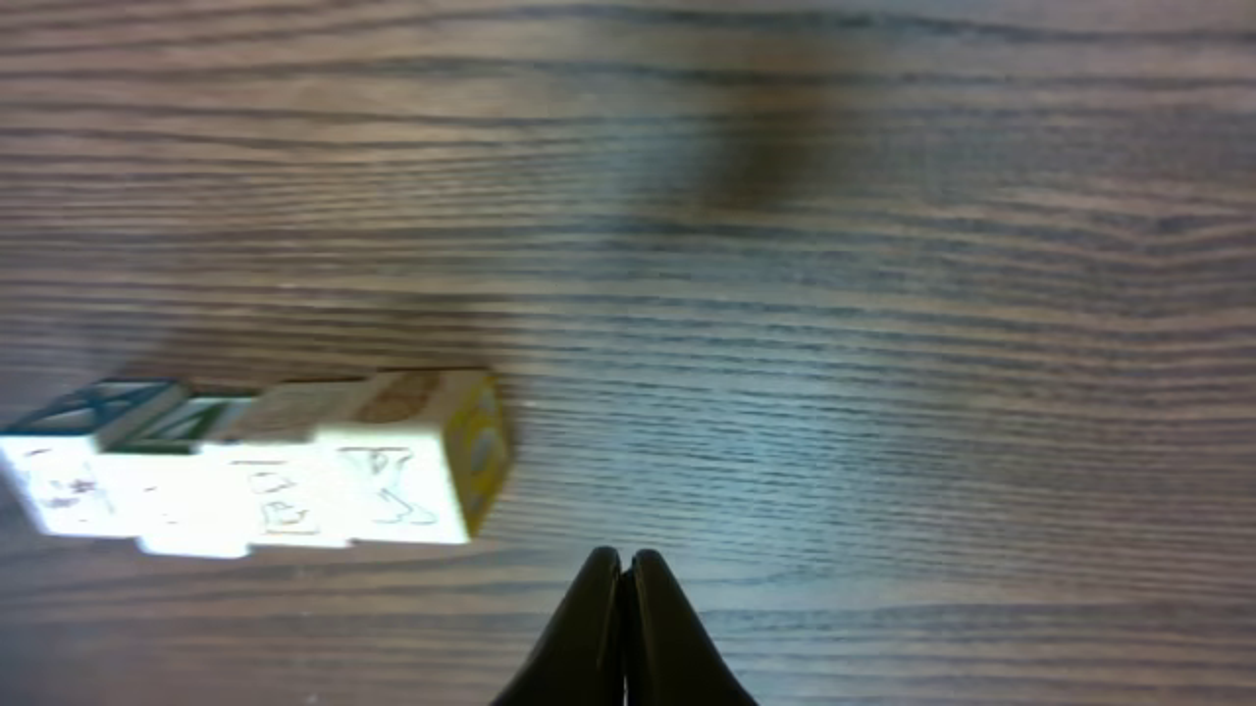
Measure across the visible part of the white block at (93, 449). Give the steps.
Physical span: about 4.0 cm
Edge pixels: (93, 385), (93, 536)
Apparent span = 536 - 385 = 151 px
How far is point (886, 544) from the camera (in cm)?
15.5
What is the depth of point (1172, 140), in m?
0.109
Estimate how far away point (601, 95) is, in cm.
12.3
